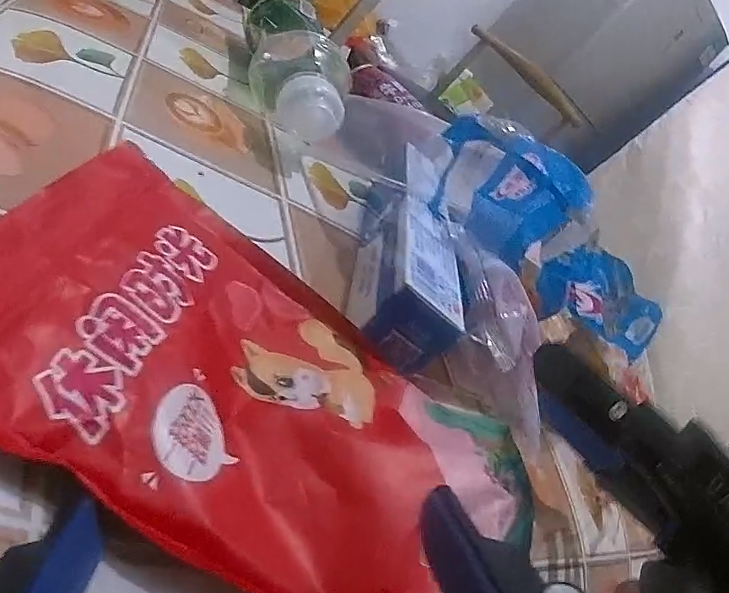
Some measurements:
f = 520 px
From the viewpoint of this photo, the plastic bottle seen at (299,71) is 11.8in away.
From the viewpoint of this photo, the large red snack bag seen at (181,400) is 5.1in away.
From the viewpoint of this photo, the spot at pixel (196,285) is 6.5in away.
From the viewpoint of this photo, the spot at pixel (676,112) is 70.4in away.
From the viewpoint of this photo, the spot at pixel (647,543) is 14.5in away.
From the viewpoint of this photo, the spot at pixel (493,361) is 9.3in away.
